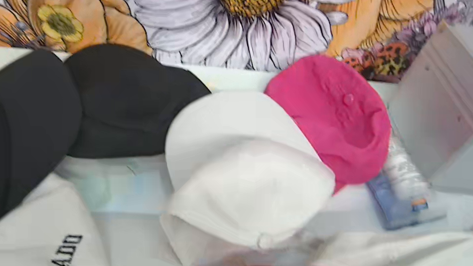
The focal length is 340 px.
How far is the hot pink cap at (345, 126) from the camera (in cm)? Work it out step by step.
Actual size ≈ 19.5 cm
Endpoints: (297, 60), (378, 172)
Size in the image = √((378 - 297)² + (172 - 60)²) = 138 px
Depth = focal length · actual size / size in the image = 340 · 19.5 / 138 = 48.0 cm
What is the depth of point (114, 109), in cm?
37.4
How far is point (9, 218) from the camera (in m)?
0.296
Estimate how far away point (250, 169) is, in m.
0.313
